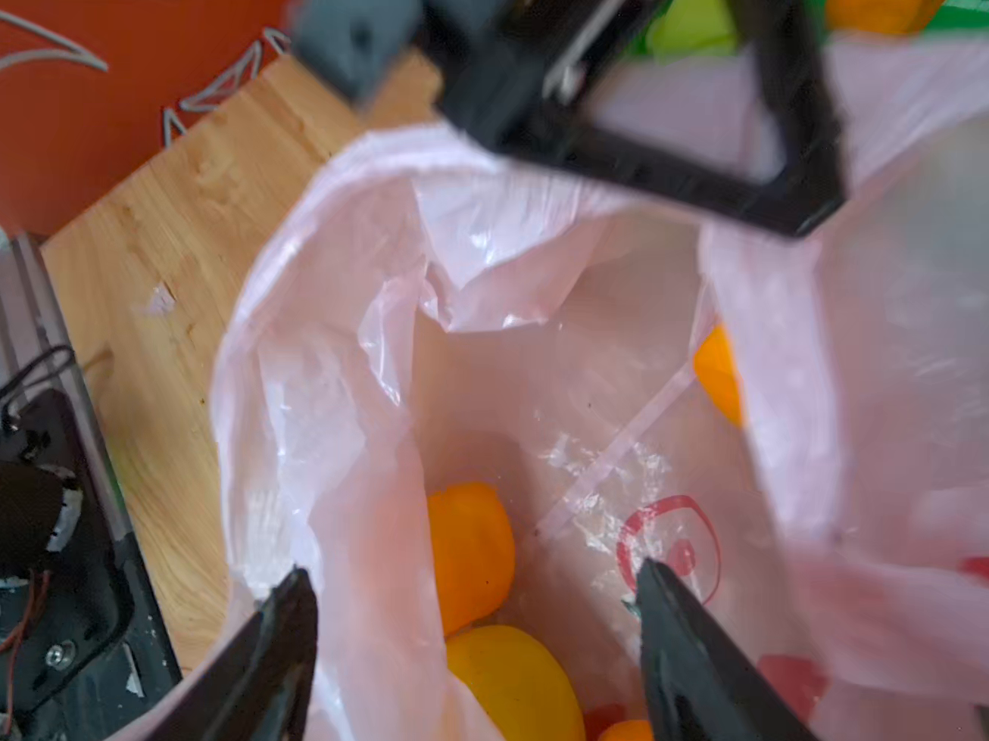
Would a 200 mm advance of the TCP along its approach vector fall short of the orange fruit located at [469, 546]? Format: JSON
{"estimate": false}

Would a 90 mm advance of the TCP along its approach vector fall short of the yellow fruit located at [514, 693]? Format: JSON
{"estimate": false}

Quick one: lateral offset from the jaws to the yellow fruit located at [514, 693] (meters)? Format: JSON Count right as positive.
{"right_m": 0.015}

